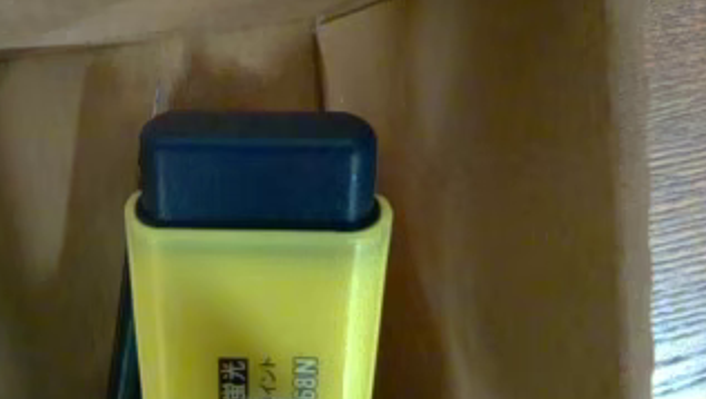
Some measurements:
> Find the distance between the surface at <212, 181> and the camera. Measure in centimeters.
7.0 centimeters
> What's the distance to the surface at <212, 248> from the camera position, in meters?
0.071 meters
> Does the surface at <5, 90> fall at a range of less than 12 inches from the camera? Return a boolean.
True
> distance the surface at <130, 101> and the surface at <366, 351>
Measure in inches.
4.1 inches
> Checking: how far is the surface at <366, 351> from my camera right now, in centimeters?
7.7 centimeters
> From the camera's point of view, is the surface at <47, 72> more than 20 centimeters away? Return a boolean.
False
